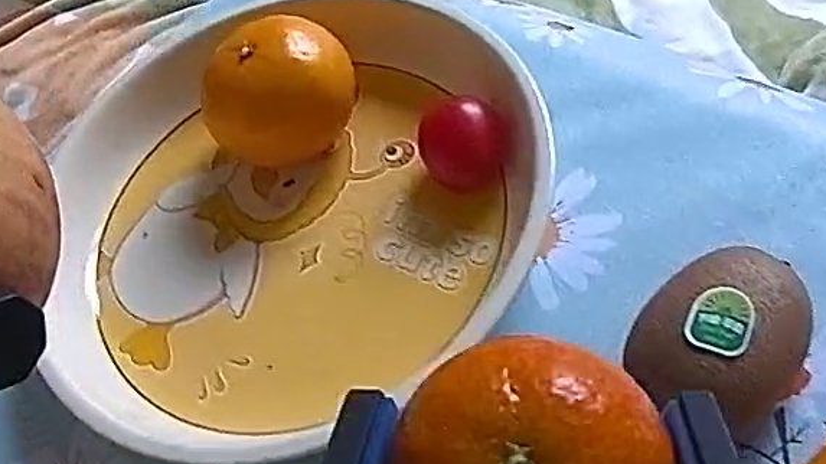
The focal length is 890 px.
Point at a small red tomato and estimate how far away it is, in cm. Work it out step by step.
Pixel: (460, 140)
Endpoints: (462, 97), (462, 190)
Size in pixels = 190 - 97 = 93 px
Real size ≈ 3.2 cm
Depth = focal length * real size / size in pixels = 890 * 3.2 / 93 = 30.6 cm
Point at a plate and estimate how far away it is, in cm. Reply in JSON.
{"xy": [219, 303], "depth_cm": 30.2}
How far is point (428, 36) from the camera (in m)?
0.341
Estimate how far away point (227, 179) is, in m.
0.337
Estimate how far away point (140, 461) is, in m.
0.276
